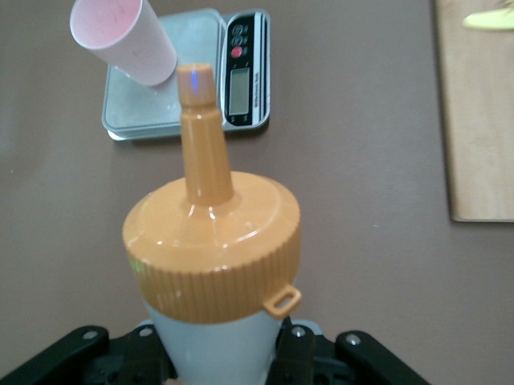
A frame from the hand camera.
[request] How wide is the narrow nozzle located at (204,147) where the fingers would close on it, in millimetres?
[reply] 11 mm
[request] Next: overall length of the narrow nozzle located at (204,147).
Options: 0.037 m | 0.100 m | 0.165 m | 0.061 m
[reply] 0.037 m
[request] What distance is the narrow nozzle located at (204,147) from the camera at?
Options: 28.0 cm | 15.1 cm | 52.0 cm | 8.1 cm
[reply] 8.1 cm
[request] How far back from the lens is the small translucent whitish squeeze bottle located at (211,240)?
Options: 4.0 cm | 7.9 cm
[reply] 7.9 cm
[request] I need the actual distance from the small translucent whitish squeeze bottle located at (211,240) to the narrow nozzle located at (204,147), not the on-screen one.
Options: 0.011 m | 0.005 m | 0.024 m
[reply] 0.024 m
